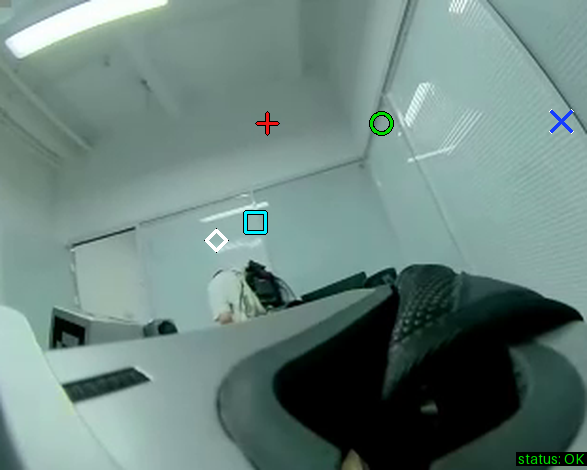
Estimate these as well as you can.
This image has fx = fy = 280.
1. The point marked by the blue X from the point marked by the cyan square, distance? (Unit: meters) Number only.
2.98
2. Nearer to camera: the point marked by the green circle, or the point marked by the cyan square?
point marked by the green circle
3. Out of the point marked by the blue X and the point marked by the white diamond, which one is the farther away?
point marked by the white diamond
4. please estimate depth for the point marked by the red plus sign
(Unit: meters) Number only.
3.53
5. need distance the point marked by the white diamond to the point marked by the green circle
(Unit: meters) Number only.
2.17
